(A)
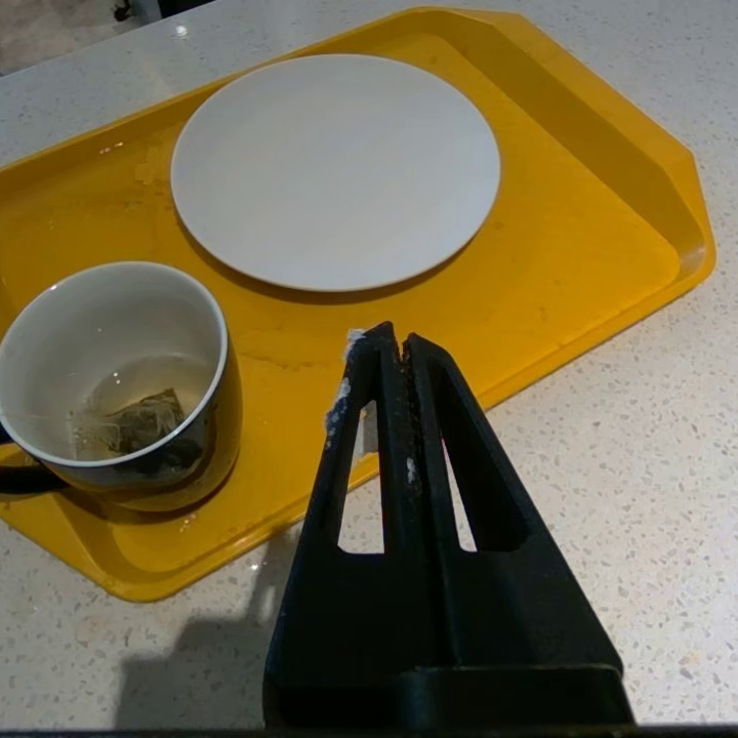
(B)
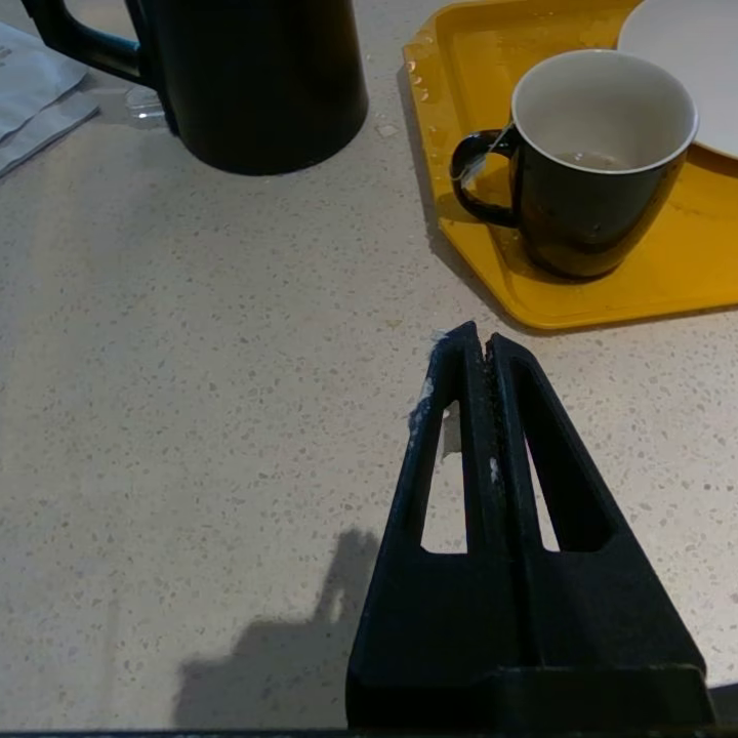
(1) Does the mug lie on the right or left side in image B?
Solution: right
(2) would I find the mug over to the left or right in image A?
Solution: left
